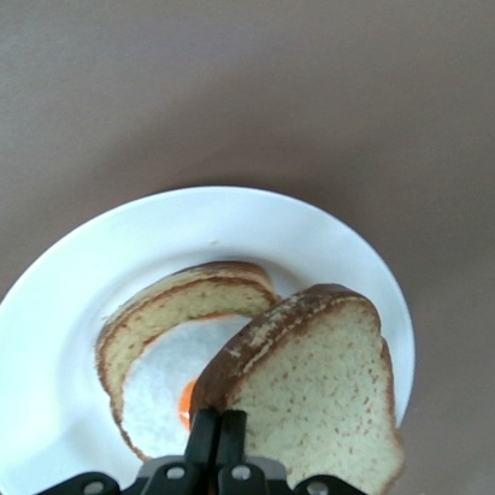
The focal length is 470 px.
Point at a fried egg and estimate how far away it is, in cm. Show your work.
Position in the image: (160, 378)
Edge pixels: (137, 449), (201, 319)
Size in pixels = √((201 − 137)² + (449 − 319)²) = 145 px
Physical size ≈ 7.2 cm
Depth = focal length × physical size ÷ size in pixels = 470 × 7.2 ÷ 145 = 23.3 cm
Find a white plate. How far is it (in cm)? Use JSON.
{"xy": [42, 424], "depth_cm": 23.4}
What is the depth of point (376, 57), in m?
0.238
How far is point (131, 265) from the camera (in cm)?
22.1
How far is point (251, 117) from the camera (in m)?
0.234
